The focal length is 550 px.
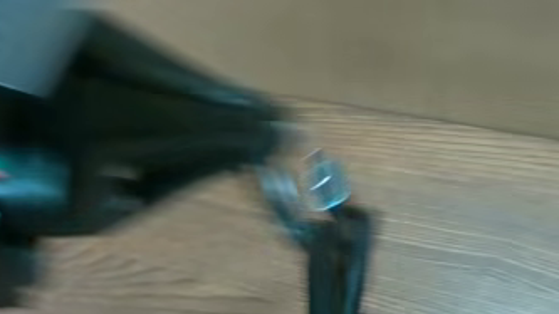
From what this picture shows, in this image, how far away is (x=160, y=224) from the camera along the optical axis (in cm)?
66.0

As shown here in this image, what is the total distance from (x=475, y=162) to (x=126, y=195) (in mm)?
468

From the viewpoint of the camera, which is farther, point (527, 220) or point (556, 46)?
point (527, 220)

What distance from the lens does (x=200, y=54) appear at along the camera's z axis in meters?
0.71

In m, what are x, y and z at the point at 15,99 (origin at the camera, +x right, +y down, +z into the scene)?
(-0.074, -0.016, 0.166)

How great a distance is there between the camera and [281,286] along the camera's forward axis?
1.882ft

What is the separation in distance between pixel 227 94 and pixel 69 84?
2.19 inches

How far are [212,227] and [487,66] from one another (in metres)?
0.35

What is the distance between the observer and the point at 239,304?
0.58m

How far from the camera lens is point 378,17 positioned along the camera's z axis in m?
0.54

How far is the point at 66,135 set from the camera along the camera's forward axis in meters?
0.17

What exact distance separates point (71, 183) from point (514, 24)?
42.0 centimetres

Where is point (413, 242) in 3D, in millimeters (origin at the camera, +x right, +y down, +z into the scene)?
(141, 90, 556)

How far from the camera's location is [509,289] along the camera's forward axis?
1.643 feet

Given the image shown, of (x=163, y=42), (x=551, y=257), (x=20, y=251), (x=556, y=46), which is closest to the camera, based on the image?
(x=20, y=251)

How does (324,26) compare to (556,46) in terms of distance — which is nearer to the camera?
(556,46)

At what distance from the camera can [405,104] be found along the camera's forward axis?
0.63m
